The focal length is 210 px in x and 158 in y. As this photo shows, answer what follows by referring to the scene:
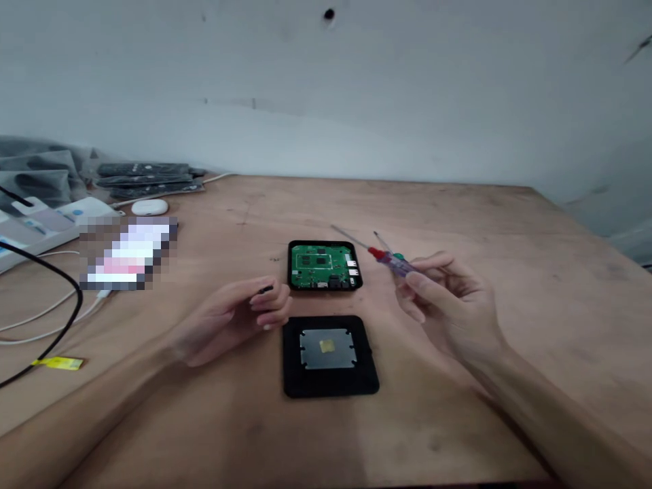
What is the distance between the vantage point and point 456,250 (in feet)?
1.43

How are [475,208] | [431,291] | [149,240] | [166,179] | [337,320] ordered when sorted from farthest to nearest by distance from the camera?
[475,208], [166,179], [149,240], [337,320], [431,291]

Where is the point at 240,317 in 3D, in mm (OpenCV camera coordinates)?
(-94, 106, 222)

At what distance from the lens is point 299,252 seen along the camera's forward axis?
0.35m

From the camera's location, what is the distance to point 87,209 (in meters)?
0.32

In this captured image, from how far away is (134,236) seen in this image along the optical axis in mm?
310

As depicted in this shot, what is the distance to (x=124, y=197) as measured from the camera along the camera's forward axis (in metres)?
0.36

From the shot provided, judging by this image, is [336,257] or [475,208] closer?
[336,257]

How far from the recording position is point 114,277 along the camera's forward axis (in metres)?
0.28

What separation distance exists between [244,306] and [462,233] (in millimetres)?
450

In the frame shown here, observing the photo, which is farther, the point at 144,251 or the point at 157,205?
the point at 157,205

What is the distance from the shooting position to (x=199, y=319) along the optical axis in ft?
0.59

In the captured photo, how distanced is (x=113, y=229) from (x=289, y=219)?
285mm

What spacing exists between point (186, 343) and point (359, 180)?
1.739ft

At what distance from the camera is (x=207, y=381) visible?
21.7cm

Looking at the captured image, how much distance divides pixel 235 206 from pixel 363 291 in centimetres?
32.2

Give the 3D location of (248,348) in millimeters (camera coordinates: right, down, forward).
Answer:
(-95, 169, 249)

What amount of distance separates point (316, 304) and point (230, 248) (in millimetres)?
182

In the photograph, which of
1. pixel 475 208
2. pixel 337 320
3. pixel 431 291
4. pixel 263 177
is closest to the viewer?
pixel 431 291

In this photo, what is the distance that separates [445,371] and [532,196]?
2.040ft

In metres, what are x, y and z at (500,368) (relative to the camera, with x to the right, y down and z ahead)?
(0.151, 0.145, 0.211)

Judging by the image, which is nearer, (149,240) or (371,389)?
(371,389)

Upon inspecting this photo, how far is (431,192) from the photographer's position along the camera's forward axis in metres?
0.56
